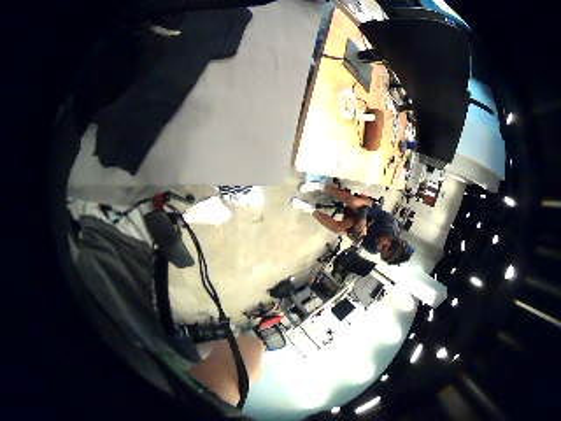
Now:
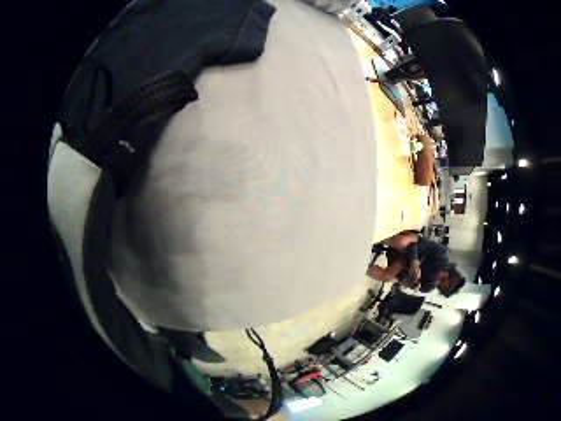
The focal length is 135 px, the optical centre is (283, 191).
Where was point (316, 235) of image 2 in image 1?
[247, 140]
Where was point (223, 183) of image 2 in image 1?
[209, 112]
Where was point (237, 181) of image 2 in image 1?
[214, 112]
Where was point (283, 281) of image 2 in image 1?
[229, 158]
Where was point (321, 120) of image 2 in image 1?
[258, 87]
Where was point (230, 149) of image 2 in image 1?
[213, 100]
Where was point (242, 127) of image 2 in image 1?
[219, 91]
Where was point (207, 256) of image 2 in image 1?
[199, 140]
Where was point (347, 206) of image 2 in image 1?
[267, 131]
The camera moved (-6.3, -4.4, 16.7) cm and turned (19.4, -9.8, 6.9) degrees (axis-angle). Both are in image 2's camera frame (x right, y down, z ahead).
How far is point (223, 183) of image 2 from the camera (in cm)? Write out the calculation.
Match in image 1: (209, 112)
Lens distortion: too large to triangulate
Depth ≈ 8.7 cm
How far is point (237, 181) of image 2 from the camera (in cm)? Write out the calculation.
Match in image 1: (214, 112)
Lens distortion: too large to triangulate
Depth ≈ 9.2 cm
